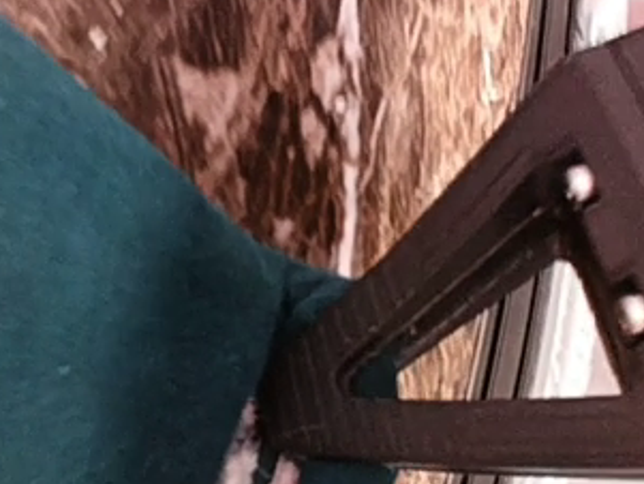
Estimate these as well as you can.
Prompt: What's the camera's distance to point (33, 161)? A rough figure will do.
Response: 0.08 m.

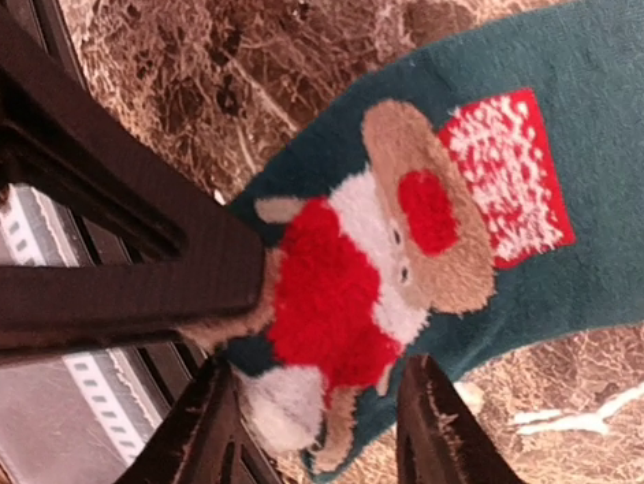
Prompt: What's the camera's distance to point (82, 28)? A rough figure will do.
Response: 0.16 m.

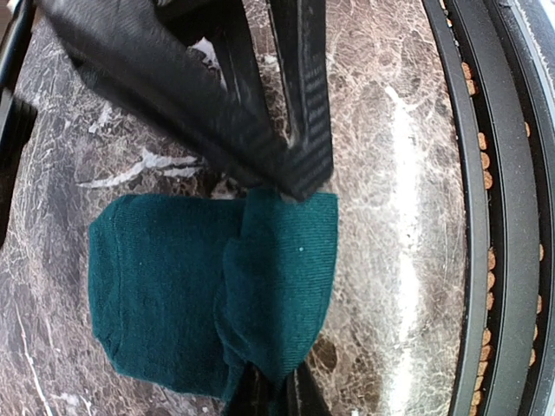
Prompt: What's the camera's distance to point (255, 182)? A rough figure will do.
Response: 0.08 m.

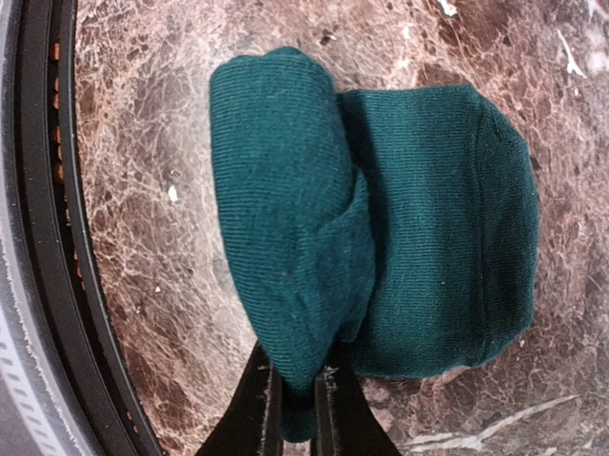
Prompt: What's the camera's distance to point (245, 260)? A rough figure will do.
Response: 0.06 m.

